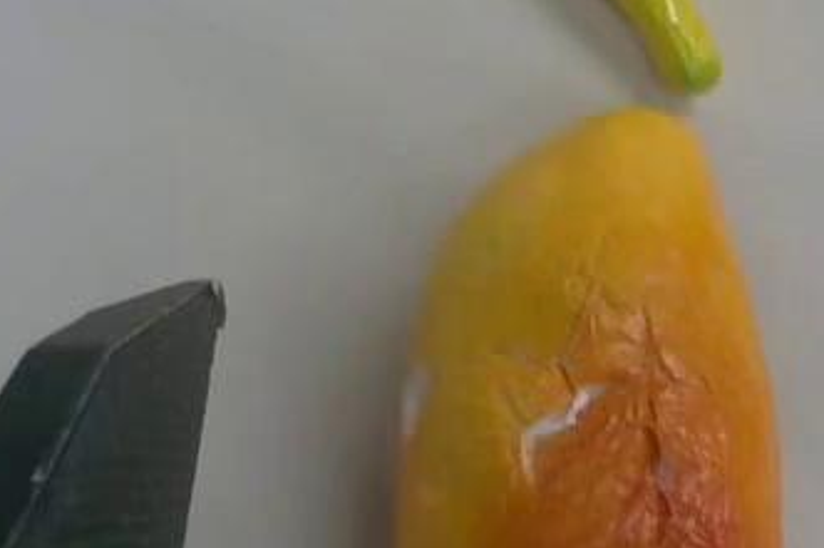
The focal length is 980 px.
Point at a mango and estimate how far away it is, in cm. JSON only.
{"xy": [586, 546], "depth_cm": 10.9}
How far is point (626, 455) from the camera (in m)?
0.12
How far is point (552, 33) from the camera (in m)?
0.20
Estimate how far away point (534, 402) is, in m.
0.12
